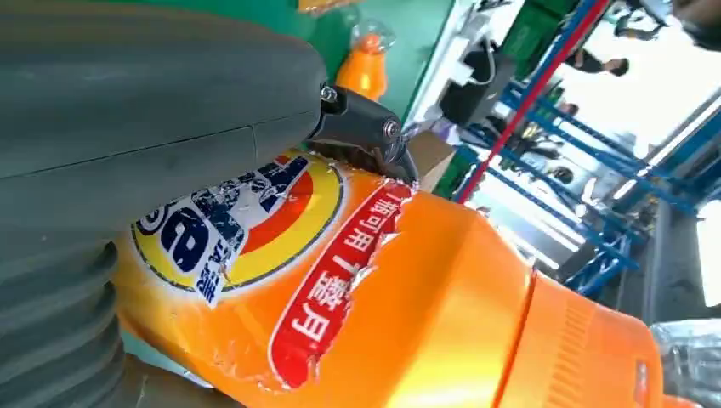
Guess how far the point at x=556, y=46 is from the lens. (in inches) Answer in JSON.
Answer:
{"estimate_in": 78.5}
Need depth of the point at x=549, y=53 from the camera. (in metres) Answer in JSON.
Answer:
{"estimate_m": 2.058}
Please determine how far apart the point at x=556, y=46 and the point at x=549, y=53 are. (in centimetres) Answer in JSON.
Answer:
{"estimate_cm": 6.5}
